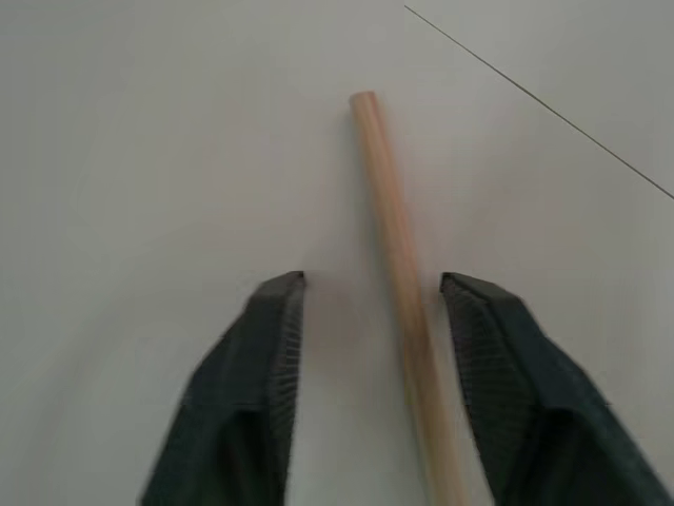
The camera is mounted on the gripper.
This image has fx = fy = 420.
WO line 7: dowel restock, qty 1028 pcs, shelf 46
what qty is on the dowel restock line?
1028 pcs
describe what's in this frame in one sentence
A thin, light-brown stick lies on a pale surface between two dark gripper fingers with ridged inner faces.
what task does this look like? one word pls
Grasping
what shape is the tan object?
Long, thin and straight
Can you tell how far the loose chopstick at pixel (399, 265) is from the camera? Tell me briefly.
Along the camera's viewing axis, the loose chopstick at pixel (399, 265) is 10.2 centimetres out.
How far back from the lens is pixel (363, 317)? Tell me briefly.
In camera coordinates, pixel (363, 317) has a depth of 10.1 centimetres.
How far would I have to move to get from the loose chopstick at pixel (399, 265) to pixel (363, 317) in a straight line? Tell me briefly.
Measured in 3D, the distance from the loose chopstick at pixel (399, 265) to pixel (363, 317) is 1.6 centimetres.
